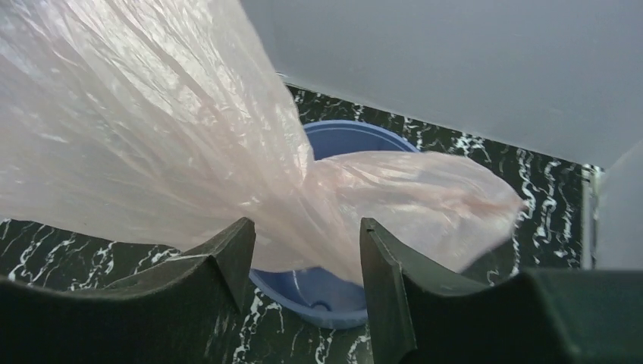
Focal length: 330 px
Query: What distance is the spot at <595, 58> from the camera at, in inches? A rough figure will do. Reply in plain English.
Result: The z-distance from the camera to the spot at <595, 58> is 22 inches.
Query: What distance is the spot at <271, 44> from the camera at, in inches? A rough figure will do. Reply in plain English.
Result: The z-distance from the camera to the spot at <271, 44> is 32 inches.
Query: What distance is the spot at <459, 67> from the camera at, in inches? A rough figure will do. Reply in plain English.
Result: The z-distance from the camera to the spot at <459, 67> is 26 inches.
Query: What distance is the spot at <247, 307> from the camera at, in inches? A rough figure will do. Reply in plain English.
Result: The z-distance from the camera to the spot at <247, 307> is 23 inches.
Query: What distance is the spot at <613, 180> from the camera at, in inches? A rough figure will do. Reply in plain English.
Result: The z-distance from the camera to the spot at <613, 180> is 26 inches.
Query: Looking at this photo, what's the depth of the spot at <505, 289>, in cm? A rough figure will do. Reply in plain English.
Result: Looking through the camera, the spot at <505, 289> is about 4 centimeters away.
